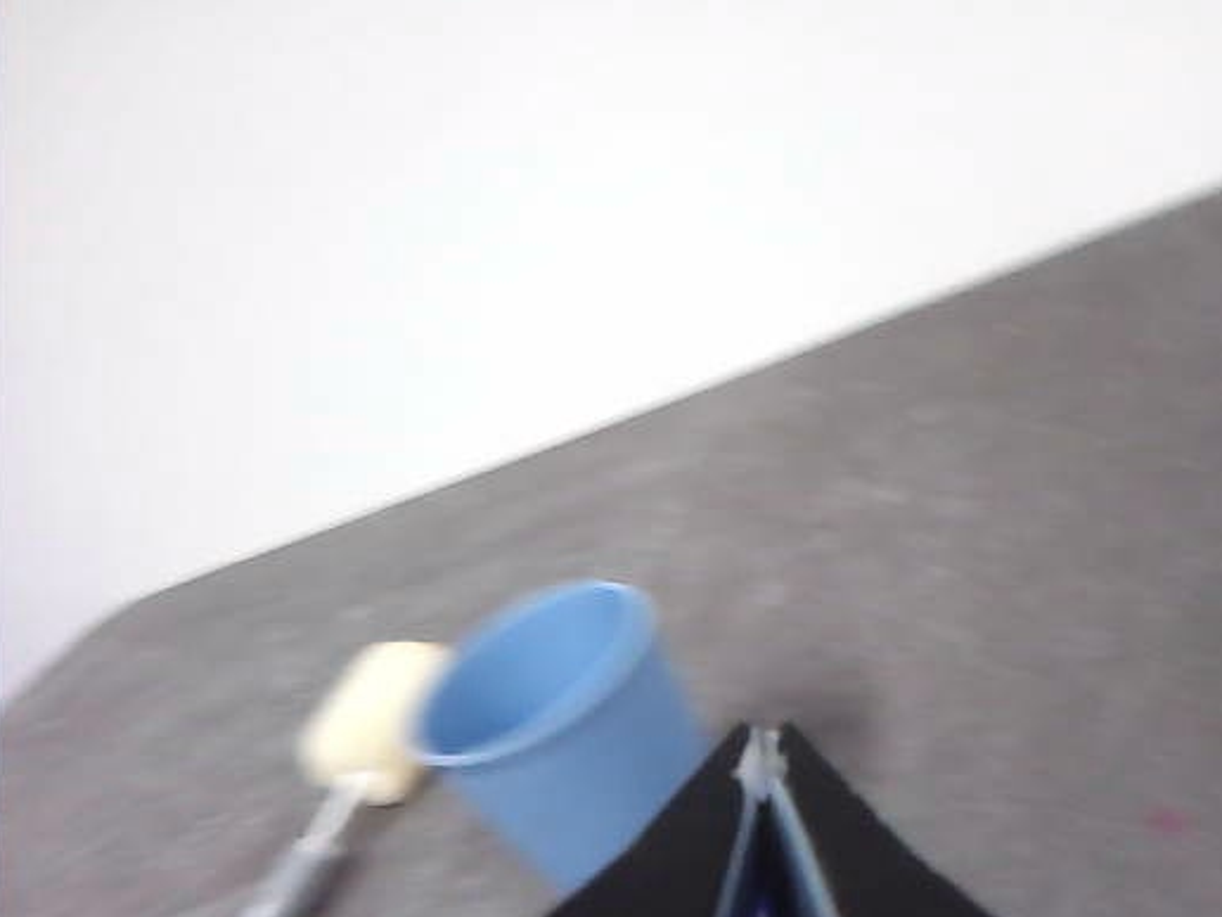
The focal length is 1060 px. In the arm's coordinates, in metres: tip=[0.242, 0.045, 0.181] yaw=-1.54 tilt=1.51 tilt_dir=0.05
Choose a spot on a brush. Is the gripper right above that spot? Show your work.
Brush: at (346, 773)
Spot straight below the gripper: below the picture
Error right in the picture ≈ -0.246 m
Error up in the picture ≈ 0.276 m
Picture right, in the arm's axes = (cos(yaw), sin(yaw)) = (cos(-1.54), sin(-1.54)) = (0.031, -1.000)
Picture up, in the arm's axes = (-sin(yaw), cos(yaw)) = (1.000, 0.031)
Move = error right * picture right + error up * picture up = -0.246 * (0.031, -1.000) + 0.276 * (1.000, 0.031) = (0.268, 0.255) m
Goal = tip + move = (0.242, 0.045) + (0.268, 0.255) = (0.510, 0.300) m
Distance to move = sqrt(0.268^2 + 0.255^2) = 0.370 m
Lined up (within 0.02 m)? 0.370 >= 0.02, so no
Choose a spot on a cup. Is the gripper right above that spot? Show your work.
Cup: at (560, 721)
Spot straight below the gripper: below the picture
Error right in the picture ≈ -0.085 m
Error up in the picture ≈ 0.139 m
Picture right, in the arm's axes = (cos(yaw), sin(yaw)) = (cos(-1.54), sin(-1.54)) = (0.031, -1.000)
Picture up, in the arm's axes = (-sin(yaw), cos(yaw)) = (1.000, 0.031)
Move = error right * picture right + error up * picture up = -0.085 * (0.031, -1.000) + 0.139 * (1.000, 0.031) = (0.136, 0.089) m
Goal = tip + move = (0.242, 0.045) + (0.136, 0.089) = (0.378, 0.134) m
Distance to move = sqrt(0.136^2 + 0.089^2) = 0.163 m
Lined up (within 0.02 m)? 0.163 >= 0.02, so no
